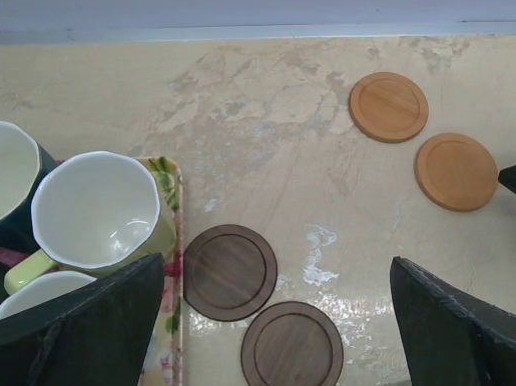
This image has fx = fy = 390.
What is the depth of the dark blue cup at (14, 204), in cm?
29.3
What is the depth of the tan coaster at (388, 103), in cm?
45.0
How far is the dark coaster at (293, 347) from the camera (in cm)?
34.0
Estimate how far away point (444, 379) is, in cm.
9.6
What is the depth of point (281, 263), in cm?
37.3
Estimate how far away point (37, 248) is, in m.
0.30
